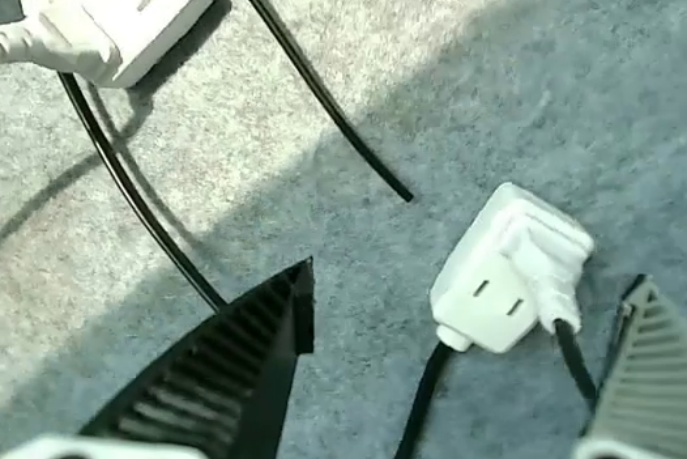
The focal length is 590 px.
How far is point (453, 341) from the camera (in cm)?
20.1
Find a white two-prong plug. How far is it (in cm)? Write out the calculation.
Location: (511, 273)
Opposite edges: (482, 347), (561, 211)
Apparent span = sqrt((561 - 482)^2 + (347 - 211)^2) = 157 px
True span ≈ 5.1 cm
Distance = focal length * true span / apparent span = 590 * 5.1 / 157 = 19.2 cm
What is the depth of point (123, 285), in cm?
22.2
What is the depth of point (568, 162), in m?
0.197
